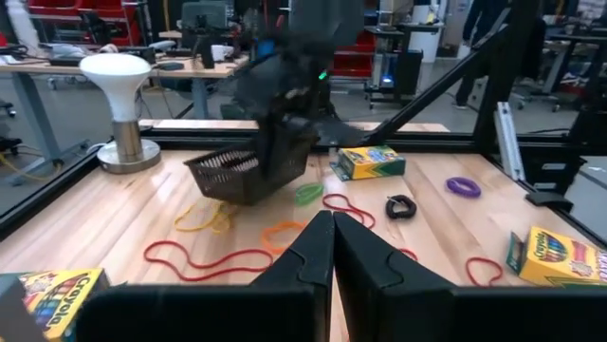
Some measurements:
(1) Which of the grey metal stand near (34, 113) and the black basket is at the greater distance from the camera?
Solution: The grey metal stand.
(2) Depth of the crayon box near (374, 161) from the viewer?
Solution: 51.5 centimetres.
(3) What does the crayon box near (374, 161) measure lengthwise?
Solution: 12.6 centimetres.
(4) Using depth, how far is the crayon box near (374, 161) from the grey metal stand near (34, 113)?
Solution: 257.7 centimetres.
